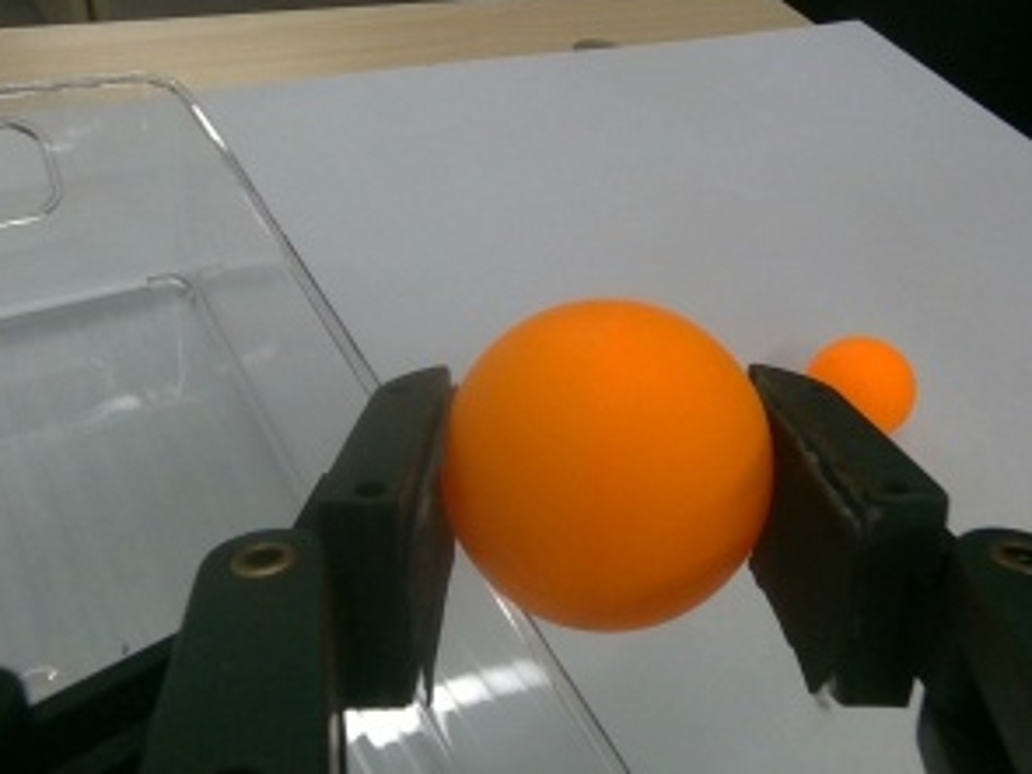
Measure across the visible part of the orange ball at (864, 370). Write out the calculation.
Actual size ~ 3.6 cm
Opposite edges: (830, 343), (910, 406)
Size in the image = sqrt((910 - 830)**2 + (406 - 343)**2) = 102 px
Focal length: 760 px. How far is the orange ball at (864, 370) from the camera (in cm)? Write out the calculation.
Distance from the camera = focal length * actual size / size in the image = 760 * 3.6 / 102 = 26.8 cm
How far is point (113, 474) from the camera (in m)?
0.22
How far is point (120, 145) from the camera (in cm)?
22.0
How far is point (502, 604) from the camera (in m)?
0.14
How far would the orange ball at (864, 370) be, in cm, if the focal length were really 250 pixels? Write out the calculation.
Distance from the camera = focal length * actual size / size in the image = 250 * 3.6 / 102 = 8.8 cm
